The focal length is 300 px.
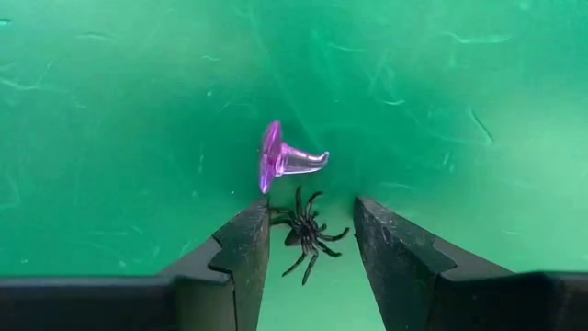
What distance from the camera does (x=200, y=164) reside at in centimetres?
10.0

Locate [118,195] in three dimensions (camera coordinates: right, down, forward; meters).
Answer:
(-0.062, 0.011, 0.106)

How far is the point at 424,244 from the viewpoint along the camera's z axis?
0.233ft

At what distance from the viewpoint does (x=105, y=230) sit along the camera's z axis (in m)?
0.111

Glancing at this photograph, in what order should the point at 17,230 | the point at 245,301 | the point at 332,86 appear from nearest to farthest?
the point at 245,301
the point at 332,86
the point at 17,230

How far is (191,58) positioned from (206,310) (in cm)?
7.1

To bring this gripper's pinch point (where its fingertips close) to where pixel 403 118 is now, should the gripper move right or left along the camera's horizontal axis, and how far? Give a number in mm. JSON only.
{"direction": "right", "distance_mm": 23}

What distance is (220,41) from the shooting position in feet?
0.283

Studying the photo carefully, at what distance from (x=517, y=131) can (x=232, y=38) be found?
91mm

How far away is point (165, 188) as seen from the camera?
10.4cm

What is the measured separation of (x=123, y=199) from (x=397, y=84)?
0.100 metres

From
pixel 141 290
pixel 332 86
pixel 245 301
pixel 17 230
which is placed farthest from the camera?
pixel 17 230

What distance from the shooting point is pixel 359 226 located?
0.332ft

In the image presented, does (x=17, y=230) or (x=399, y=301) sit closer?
(x=399, y=301)

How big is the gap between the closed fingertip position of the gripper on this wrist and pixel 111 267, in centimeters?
8.5

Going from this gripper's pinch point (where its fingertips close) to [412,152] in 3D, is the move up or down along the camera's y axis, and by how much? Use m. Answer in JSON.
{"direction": "up", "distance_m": 0.022}

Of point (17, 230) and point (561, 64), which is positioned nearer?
point (561, 64)

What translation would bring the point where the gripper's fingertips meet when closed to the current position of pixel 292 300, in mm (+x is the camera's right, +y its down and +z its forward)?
(-11, 35, 10)

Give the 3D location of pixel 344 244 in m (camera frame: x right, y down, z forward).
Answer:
(0.019, 0.029, 0.109)

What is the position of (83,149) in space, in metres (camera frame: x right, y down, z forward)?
(-0.071, -0.005, 0.100)

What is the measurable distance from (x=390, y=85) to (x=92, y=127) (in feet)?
0.313

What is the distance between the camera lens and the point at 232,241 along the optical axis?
0.238 ft

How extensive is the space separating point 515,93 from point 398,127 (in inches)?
1.38

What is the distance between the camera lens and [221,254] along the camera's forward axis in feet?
0.216

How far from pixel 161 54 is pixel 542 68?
4.36 inches

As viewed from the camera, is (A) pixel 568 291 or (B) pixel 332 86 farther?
(B) pixel 332 86

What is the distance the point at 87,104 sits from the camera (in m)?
0.095
